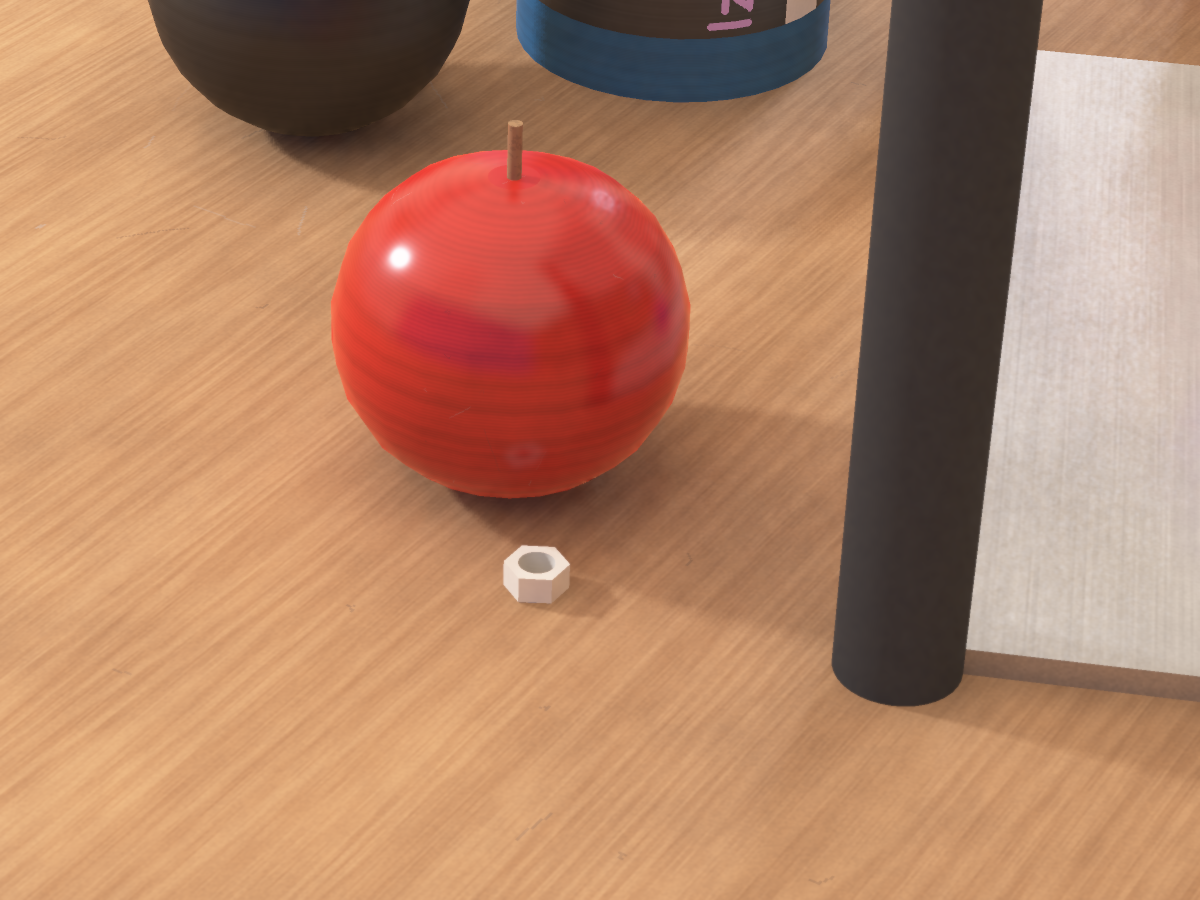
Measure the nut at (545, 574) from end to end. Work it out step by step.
Physical size ≈ 1.1 cm
Opposite edges: (504, 573), (569, 576)
Apparent size = √((569 − 504)² + (576 − 573)²) = 65 px
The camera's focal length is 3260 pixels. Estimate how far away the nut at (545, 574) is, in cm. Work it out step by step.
Depth = focal length × physical size ÷ apparent size = 3260 × 1.1 ÷ 65 = 55.2 cm
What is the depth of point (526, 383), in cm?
53.7
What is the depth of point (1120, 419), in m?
0.590
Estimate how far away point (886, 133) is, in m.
0.477
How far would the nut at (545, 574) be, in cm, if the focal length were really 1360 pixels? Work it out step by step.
Depth = focal length × physical size ÷ apparent size = 1360 × 1.1 ÷ 65 = 23.0 cm
